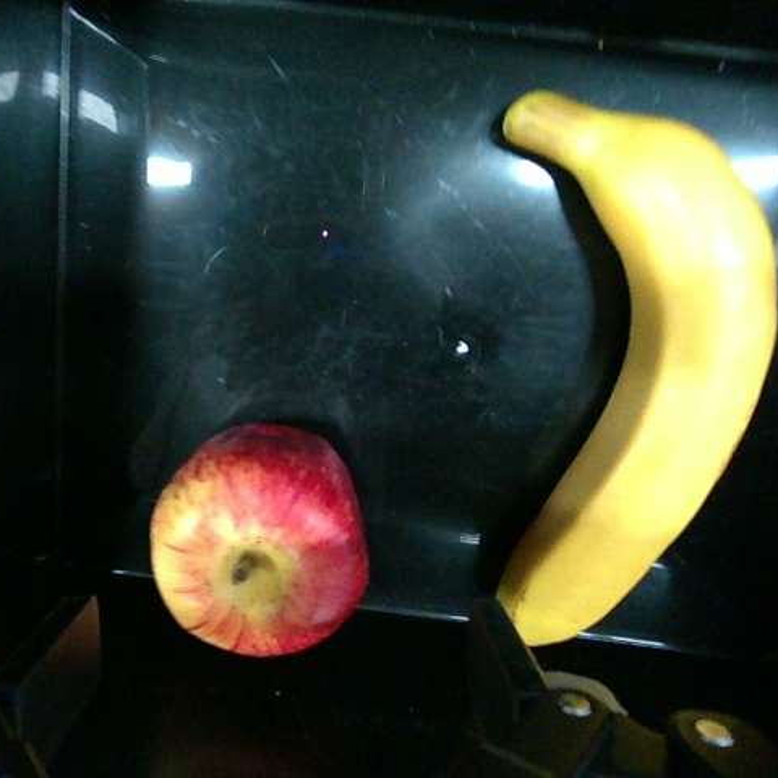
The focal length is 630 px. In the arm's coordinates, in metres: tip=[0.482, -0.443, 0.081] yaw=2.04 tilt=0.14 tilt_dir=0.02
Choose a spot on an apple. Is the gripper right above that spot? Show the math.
Apple: pixel (261, 538)
Where the gripper would land: (292, 590)
Error right in the image ≈ -0.009 m
Error up in the image ≈ 0.016 m
Image right, in the arm's axes = (cos(yaw), sin(yaw)) = (cos(2.04), sin(2.04)) = (-0.452, 0.892)
Image up, in the arm's axes = (-sin(yaw), cos(yaw)) = (-0.892, -0.452)
Move = error right × image right + error up × image up = -0.009 × (-0.452, 0.892) + 0.016 × (-0.892, -0.452) = (-0.010, -0.015) m
Goal = tip + move = (0.482, -0.443) + (-0.010, -0.015) = (0.472, -0.458) m
Length of the move = √((-0.010)² + (-0.015)²) = 0.018 m
Lined up (within 0.02 m)? 0.018 < 0.02, so yes
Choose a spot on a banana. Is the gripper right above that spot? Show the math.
Banana: pixel (657, 357)
Where the gripper would land: (292, 590)
Error right in the image ≈ 0.113 m
Error up in the image ≈ 0.064 m
Image right, in the arm's axes = (cos(yaw), sin(yaw)) = (cos(2.04), sin(2.04)) = (-0.452, 0.892)
Image up, in the arm's axes = (-sin(yaw), cos(yaw)) = (-0.892, -0.452)
Move = error right × image right + error up × image up = 0.113 × (-0.452, 0.892) + 0.064 × (-0.892, -0.452) = (-0.108, 0.072) m
Goal = tip + move = (0.482, -0.443) + (-0.108, 0.072) = (0.374, -0.371) m
Length of the move = √((-0.108)² + 0.072²) = 0.130 m
Lined up (within 0.02 m)? 0.130 ≥ 0.02, so no
